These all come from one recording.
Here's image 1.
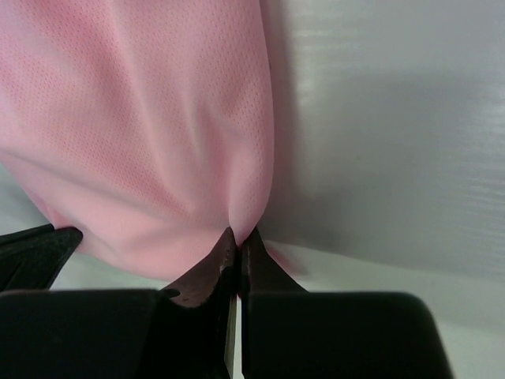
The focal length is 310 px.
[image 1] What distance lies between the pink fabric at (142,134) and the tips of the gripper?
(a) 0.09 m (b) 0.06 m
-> (b)
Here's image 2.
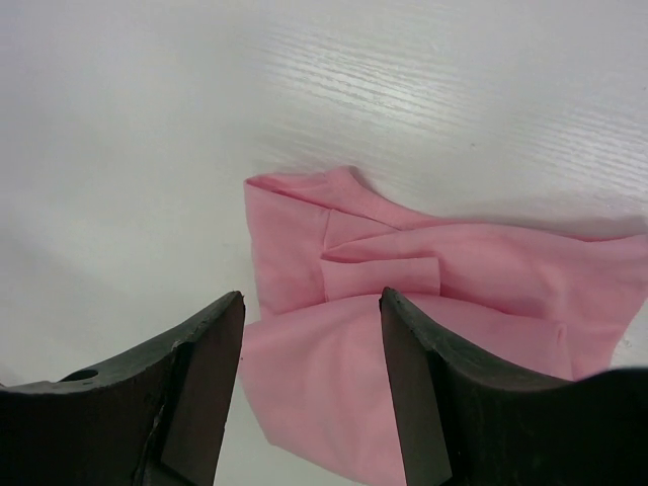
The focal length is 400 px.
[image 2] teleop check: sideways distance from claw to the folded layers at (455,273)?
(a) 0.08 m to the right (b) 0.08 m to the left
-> (a)
